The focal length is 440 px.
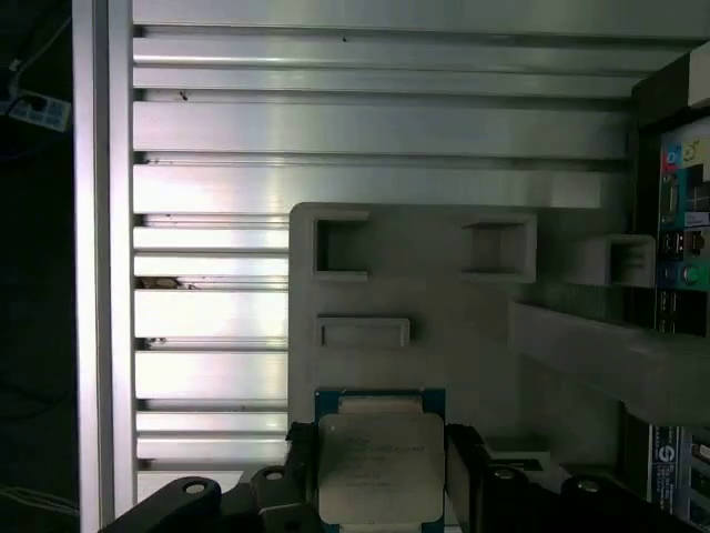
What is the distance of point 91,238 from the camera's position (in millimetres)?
276

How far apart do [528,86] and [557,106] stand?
0.023m

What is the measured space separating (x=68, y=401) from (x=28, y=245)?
38.9cm

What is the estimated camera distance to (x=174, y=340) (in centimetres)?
28.2

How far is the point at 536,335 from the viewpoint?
0.247 metres

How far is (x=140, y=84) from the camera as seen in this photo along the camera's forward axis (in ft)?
0.899

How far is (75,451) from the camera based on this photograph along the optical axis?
1.080 metres

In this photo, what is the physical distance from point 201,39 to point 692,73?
281 millimetres

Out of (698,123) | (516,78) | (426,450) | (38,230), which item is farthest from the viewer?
(38,230)

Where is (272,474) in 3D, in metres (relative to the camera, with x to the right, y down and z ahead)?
(-0.021, 0.051, 0.110)

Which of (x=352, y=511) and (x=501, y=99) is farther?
(x=501, y=99)

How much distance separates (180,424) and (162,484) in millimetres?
40

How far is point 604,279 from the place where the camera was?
0.243m

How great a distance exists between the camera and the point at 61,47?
3.388ft

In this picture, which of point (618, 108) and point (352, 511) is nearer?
point (352, 511)

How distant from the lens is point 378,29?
277 mm

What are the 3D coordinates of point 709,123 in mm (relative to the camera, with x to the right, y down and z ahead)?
(191, -80, 234)

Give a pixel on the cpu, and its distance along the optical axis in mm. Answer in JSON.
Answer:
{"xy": [379, 445], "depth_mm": 143}
